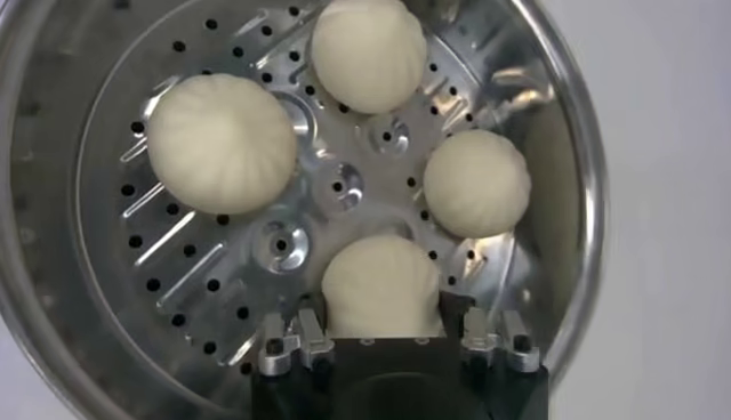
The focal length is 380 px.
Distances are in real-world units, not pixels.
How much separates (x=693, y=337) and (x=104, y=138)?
1.583ft

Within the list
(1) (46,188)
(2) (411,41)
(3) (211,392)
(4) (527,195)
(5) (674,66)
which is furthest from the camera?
(5) (674,66)

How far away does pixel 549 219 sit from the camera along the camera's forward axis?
24.9 cm

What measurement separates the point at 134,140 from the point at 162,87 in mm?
36

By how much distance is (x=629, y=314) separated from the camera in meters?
0.344

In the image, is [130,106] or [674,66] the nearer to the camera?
[130,106]

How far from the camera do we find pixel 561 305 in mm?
220

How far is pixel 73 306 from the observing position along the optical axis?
163 millimetres

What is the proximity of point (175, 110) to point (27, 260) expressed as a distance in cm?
8.6

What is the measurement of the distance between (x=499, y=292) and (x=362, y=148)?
140mm

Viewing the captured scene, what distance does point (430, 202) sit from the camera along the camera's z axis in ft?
0.839

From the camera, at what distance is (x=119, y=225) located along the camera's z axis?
200 millimetres

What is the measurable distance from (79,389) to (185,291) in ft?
0.259

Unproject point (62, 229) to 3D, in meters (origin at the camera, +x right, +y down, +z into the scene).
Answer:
(-0.143, 0.006, 0.174)

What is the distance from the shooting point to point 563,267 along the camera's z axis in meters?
0.231

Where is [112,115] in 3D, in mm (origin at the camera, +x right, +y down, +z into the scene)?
(-141, -56, 206)

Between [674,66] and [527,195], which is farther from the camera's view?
[674,66]

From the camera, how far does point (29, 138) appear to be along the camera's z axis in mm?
154

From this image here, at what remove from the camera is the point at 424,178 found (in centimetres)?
25.9

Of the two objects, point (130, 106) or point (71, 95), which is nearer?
point (71, 95)

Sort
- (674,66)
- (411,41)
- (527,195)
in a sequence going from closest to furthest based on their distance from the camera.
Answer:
(411,41), (527,195), (674,66)

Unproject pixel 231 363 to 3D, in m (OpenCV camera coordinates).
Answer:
(-0.077, 0.082, 0.209)

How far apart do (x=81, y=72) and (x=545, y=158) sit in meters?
0.273
